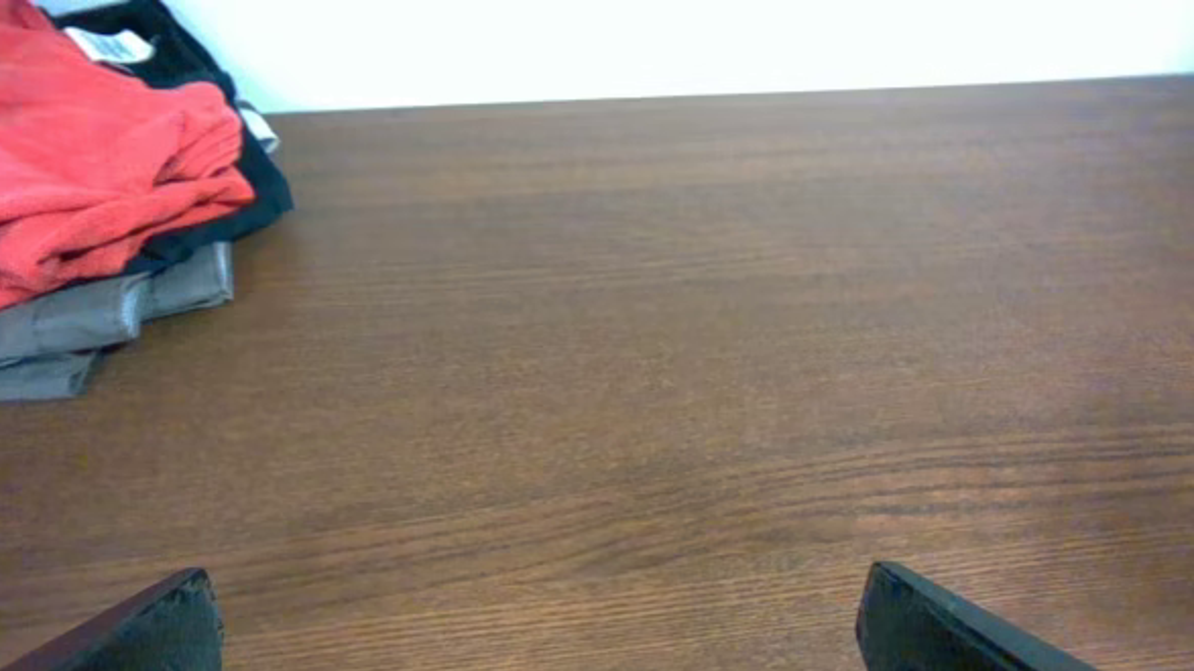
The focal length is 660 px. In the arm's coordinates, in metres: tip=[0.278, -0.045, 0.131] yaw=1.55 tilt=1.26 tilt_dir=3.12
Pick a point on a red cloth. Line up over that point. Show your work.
Red cloth: at (62, 161)
Where the gripper would land: below the image
Error right in the image: about -0.235 m
Error up in the image: about 0.250 m
Image right, in the arm's axes = (cos(yaw), sin(yaw)) = (cos(1.55), sin(1.55)) = (0.021, 1.000)
Image up, in the arm's axes = (-sin(yaw), cos(yaw)) = (-1.000, 0.021)
Move = error right * image right + error up * image up = -0.235 * (0.021, 1.000) + 0.250 * (-1.000, 0.021) = (-0.255, -0.230) m
Target = tip + move = (0.278, -0.045) + (-0.255, -0.230) = (0.023, -0.275) m
Distance to move = sqrt((-0.255)^2 + (-0.230)^2) = 0.343 m
Already lined up (within 0.02 m)? 0.343 >= 0.02, so no
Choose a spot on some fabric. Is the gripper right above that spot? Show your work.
Fabric: at (88, 316)
Where the gripper would land: below the image
Error right in the image: about -0.203 m
Error up in the image: about 0.179 m
Image right, in the arm's axes = (cos(yaw), sin(yaw)) = (cos(1.55), sin(1.55)) = (0.021, 1.000)
Image up, in the arm's axes = (-sin(yaw), cos(yaw)) = (-1.000, 0.021)
Move = error right * image right + error up * image up = -0.203 * (0.021, 1.000) + 0.179 * (-1.000, 0.021) = (-0.183, -0.199) m
Target = tip + move = (0.278, -0.045) + (-0.183, -0.199) = (0.095, -0.244) m
Distance to move = sqrt((-0.183)^2 + (-0.199)^2) = 0.270 m
Lined up (within 0.02 m)? 0.270 >= 0.02, so no
